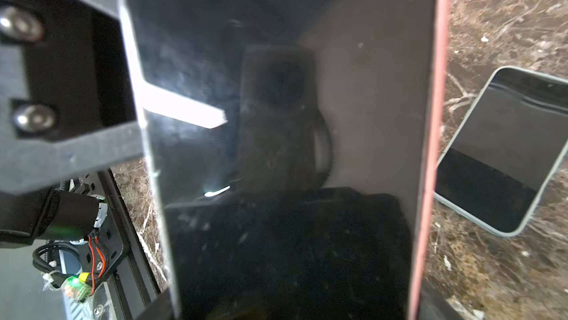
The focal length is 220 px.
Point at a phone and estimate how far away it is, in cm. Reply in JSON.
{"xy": [508, 146], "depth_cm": 20.1}
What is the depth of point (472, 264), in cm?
18.6
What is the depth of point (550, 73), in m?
0.22
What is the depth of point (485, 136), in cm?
21.1
